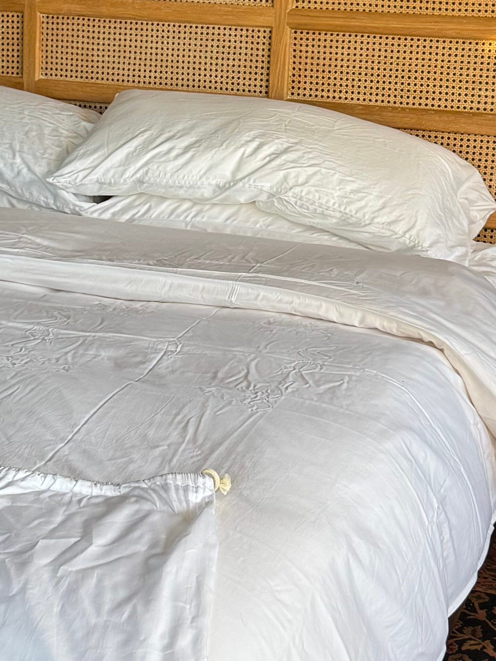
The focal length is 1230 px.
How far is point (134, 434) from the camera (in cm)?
150.4
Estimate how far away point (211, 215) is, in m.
2.200
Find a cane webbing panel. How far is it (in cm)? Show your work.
Location: (155, 54)
Edges: (42, 46), (268, 62)
Span in pixels = √((268 − 42)² + (62 − 46)²) = 227 px
Real span ≈ 46.9 cm
Depth = focal length × real span ÷ span in pixels = 1230 × 46.9 ÷ 227 = 254.1 cm
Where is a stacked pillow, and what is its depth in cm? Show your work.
Location: (212, 219)
Edges: (87, 209), (358, 247)
Span in pixels = √((358 − 87)² + (247 − 209)²) = 274 px
Real span ≈ 49.0 cm
Depth = focal length × real span ÷ span in pixels = 1230 × 49.0 ÷ 274 = 220.0 cm
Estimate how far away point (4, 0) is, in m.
2.640
